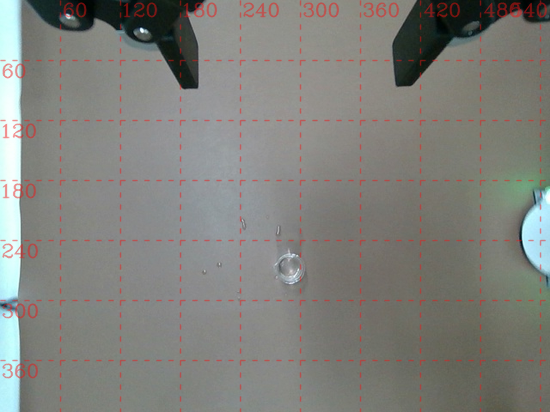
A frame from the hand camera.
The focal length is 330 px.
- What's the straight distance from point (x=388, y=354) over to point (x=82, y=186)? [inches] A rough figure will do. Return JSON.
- {"result_in": 26}
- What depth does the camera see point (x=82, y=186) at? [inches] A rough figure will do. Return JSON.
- {"result_in": 25}
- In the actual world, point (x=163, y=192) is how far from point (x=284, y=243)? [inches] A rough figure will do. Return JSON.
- {"result_in": 10}
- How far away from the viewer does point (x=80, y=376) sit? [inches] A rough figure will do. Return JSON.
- {"result_in": 24}
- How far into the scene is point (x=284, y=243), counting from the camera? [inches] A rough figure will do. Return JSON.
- {"result_in": 25}
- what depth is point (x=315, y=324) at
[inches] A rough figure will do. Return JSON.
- {"result_in": 24}
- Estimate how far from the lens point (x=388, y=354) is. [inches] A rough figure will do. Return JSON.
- {"result_in": 24}
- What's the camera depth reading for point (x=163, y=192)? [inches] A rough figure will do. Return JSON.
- {"result_in": 25}
